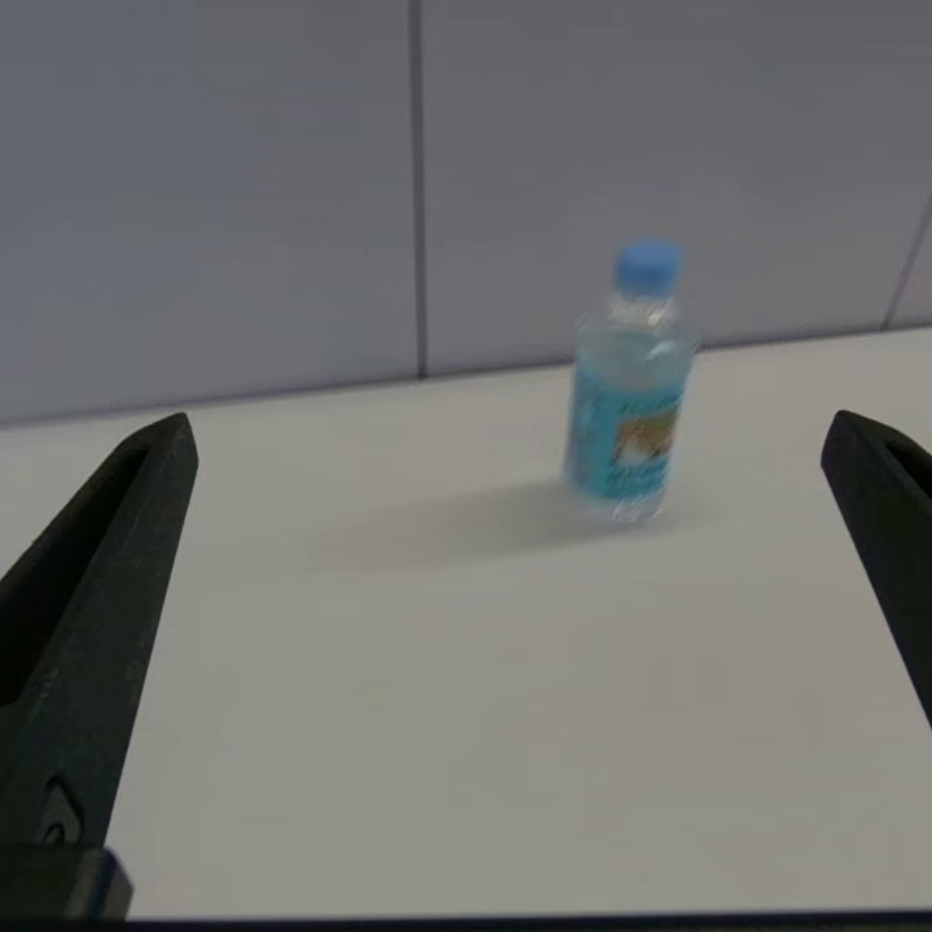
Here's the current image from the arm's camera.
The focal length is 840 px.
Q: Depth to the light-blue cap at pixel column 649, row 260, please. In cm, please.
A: Depth: 42.7 cm.
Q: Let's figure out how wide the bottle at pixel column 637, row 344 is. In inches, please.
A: Looks like 2.4 in.
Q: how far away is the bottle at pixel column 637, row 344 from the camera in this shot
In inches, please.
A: Roughly 17.4 in from the viewpoint.
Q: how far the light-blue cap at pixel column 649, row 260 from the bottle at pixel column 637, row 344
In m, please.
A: About 0.044 m, straight-line.
